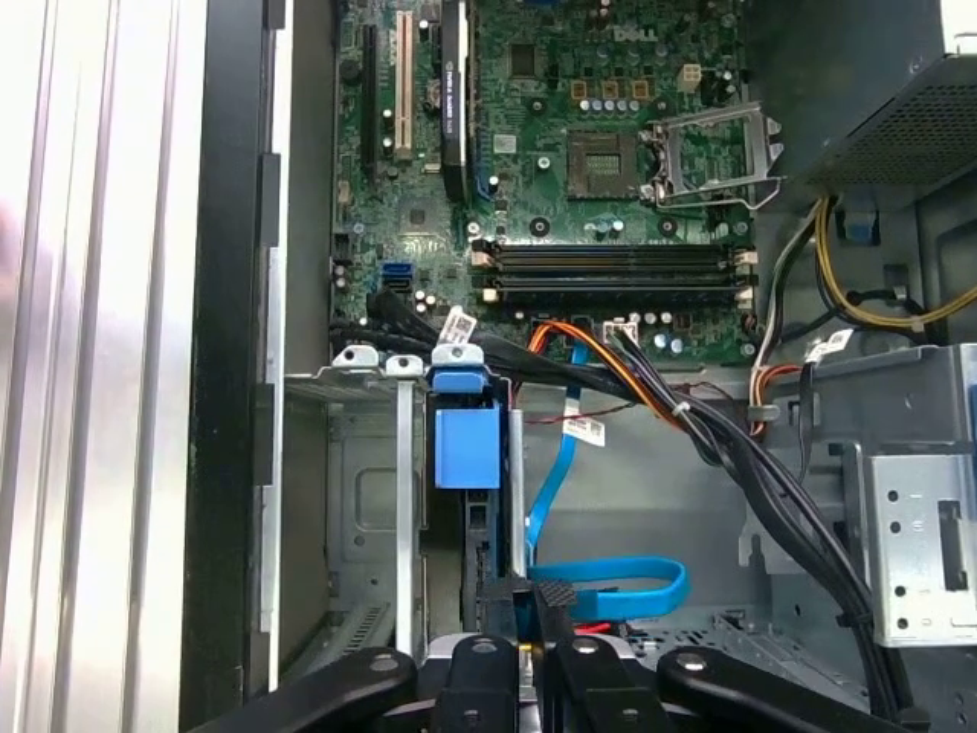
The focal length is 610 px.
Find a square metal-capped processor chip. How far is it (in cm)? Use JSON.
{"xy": [602, 159], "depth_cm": 36.3}
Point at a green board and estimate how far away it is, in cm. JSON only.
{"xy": [544, 60], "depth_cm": 37.1}
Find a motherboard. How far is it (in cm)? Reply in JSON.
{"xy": [499, 176], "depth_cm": 36.3}
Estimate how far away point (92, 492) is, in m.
0.363
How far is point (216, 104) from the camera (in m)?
0.199
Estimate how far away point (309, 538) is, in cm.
31.1
